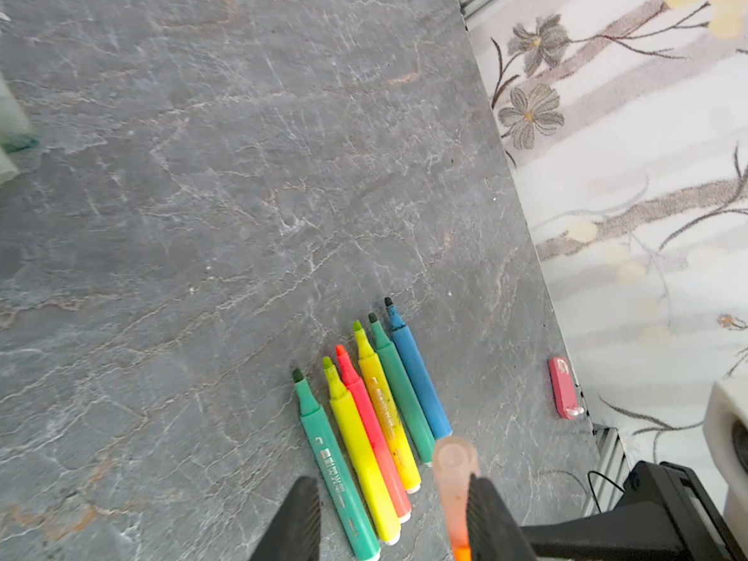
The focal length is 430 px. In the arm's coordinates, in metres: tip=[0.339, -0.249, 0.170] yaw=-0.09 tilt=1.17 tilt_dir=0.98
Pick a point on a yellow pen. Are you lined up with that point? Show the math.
Yellow pen: pixel (367, 358)
Where the gripper would land if it went straight down: (117, 495)
Offset right in the image ≈ 0.138 m
Offset up in the image ≈ 0.080 m
Image right, in the arm's axes = (cos(yaw), sin(yaw)) = (cos(-0.09), sin(-0.09)) = (0.996, -0.090)
Image up, in the arm's axes = (-sin(yaw), cos(yaw)) = (0.090, 0.996)
Move = offset right * image right + offset up * image up = 0.138 * (0.996, -0.090) + 0.080 * (0.090, 0.996) = (0.145, 0.067) m
Target = tip + move = (0.339, -0.249) + (0.145, 0.067) = (0.484, -0.182) m
Distance to move = sqrt(0.145^2 + 0.067^2) = 0.160 m
Lined up (within 0.02 m)? 0.160 >= 0.02, so no
